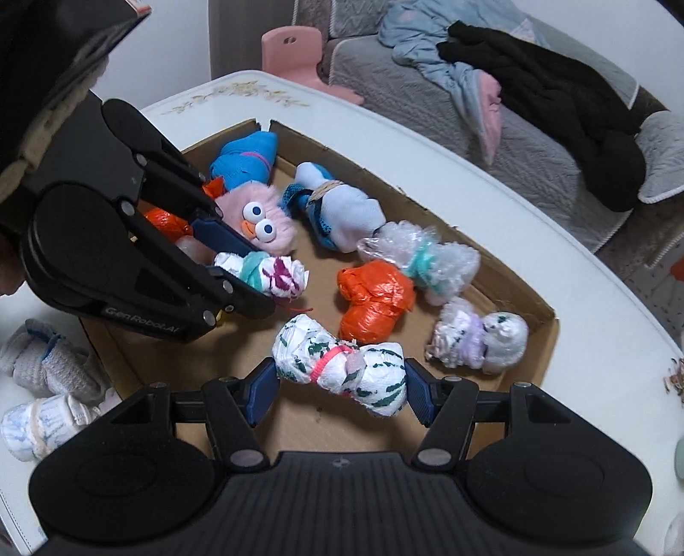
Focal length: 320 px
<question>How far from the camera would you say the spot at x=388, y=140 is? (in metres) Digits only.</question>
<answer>0.364</answer>
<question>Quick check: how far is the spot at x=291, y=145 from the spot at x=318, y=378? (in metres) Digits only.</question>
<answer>0.229</answer>
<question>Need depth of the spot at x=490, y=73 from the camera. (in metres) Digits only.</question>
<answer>0.728</answer>
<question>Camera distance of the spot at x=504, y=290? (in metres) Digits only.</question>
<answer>0.216</answer>
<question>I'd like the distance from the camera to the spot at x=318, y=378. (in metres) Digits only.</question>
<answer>0.136</answer>
